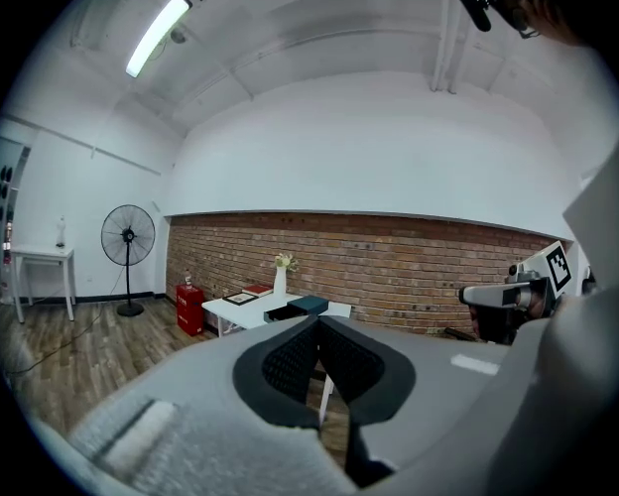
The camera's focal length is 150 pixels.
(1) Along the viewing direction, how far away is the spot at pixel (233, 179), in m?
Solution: 1.345m
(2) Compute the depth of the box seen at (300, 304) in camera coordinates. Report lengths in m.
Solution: 0.830m
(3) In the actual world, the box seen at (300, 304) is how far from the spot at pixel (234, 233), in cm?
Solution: 107.2cm
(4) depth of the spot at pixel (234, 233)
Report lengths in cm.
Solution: 146.5cm
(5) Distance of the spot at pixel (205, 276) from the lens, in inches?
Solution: 62.6in
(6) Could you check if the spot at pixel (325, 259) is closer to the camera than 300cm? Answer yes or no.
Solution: yes
